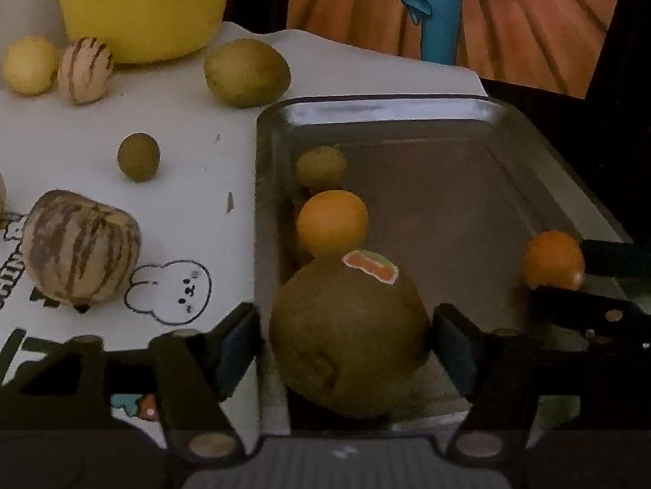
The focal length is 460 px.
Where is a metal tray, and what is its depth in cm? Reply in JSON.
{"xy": [465, 112], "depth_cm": 36.1}
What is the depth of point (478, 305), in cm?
20.7
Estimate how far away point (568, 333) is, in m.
0.193
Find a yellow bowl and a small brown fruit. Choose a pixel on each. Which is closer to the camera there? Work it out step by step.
Yellow bowl: pixel (146, 4), depth ~ 34.4 cm
Small brown fruit: pixel (321, 167), depth ~ 26.0 cm
Depths: 26.0 < 34.4
Answer: small brown fruit
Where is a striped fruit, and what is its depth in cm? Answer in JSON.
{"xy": [81, 256], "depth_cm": 15.1}
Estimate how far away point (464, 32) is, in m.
0.751
